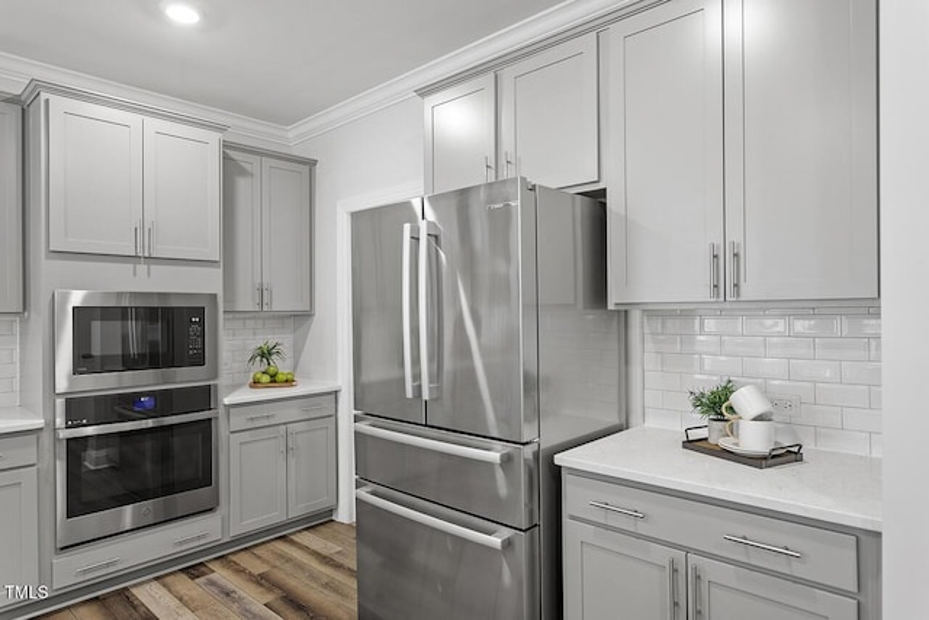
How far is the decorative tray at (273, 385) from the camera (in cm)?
379.7
